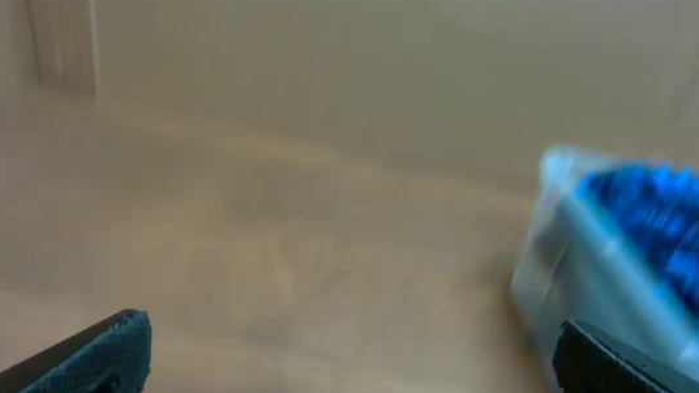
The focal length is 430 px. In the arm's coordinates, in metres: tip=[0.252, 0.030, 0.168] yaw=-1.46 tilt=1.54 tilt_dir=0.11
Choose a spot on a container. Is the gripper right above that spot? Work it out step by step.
Container: at (587, 280)
Spot straight below the gripper: below the picture
Gap right in the picture ~ 0.182 m
Gap up in the picture ~ 0.157 m
Picture right, in the arm's axes = (cos(yaw), sin(yaw)) = (cos(-1.46), sin(-1.46)) = (0.111, -0.994)
Picture up, in the arm's axes = (-sin(yaw), cos(yaw)) = (0.994, 0.111)
Move = gap right * picture right + gap up * picture up = 0.182 * (0.111, -0.994) + 0.157 * (0.994, 0.111) = (0.176, -0.163) m
Goal = tip + move = (0.252, 0.030) + (0.176, -0.163) = (0.428, -0.133) m
Distance to move = sqrt(0.176**2 + (-0.163)**2) = 0.240 m
Lined up (within 0.02 m)? 0.240 >= 0.02, so no
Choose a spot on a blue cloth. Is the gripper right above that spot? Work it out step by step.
Blue cloth: at (691, 217)
Spot straight below the gripper: below the picture
Gap right in the picture ~ 0.240 m
Gap up in the picture ~ 0.171 m
Picture right, in the arm's axes = (cos(yaw), sin(yaw)) = (cos(-1.46), sin(-1.46)) = (0.111, -0.994)
Picture up, in the arm's axes = (-sin(yaw), cos(yaw)) = (0.994, 0.111)
Move = gap right * picture right + gap up * picture up = 0.240 * (0.111, -0.994) + 0.171 * (0.994, 0.111) = (0.197, -0.220) m
Goal = tip + move = (0.252, 0.030) + (0.197, -0.220) = (0.449, -0.190) m
Distance to move = sqrt(0.197**2 + (-0.220)**2) = 0.295 m
Lined up (within 0.02 m)? 0.295 >= 0.02, so no
